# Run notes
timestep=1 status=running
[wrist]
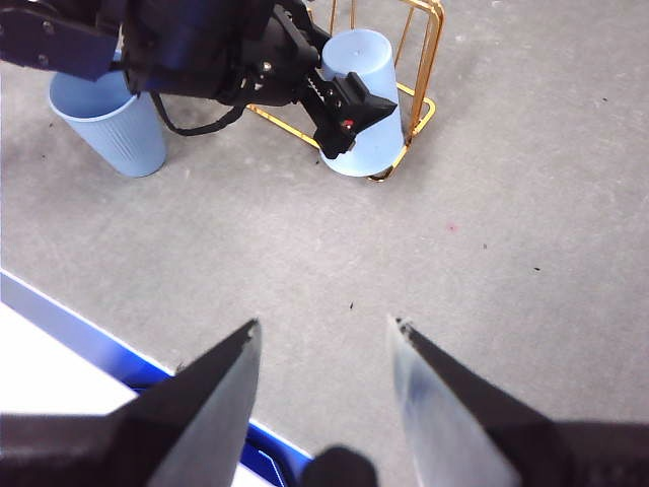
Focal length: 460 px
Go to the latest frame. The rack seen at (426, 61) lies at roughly 0.404 m from the camera.
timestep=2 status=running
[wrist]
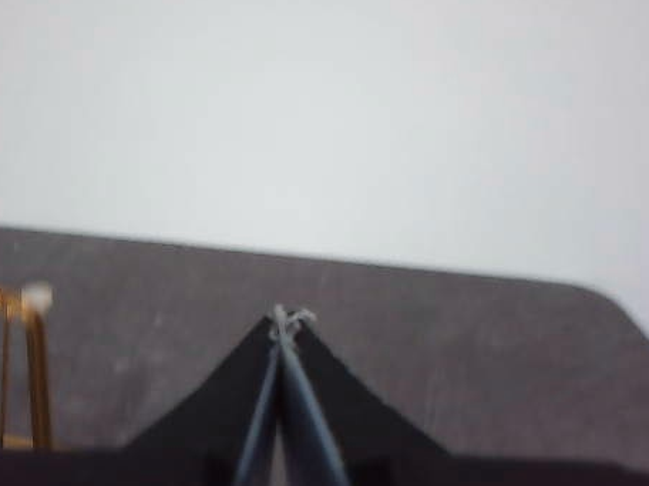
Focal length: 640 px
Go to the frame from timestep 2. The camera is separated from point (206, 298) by 0.709 m.
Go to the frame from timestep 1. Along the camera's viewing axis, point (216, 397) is 0.089 m out.
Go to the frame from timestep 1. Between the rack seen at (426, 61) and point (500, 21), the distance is 0.260 m.
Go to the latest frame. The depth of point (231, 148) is 0.783 m.
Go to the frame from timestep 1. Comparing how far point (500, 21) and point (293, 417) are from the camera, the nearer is point (293, 417).
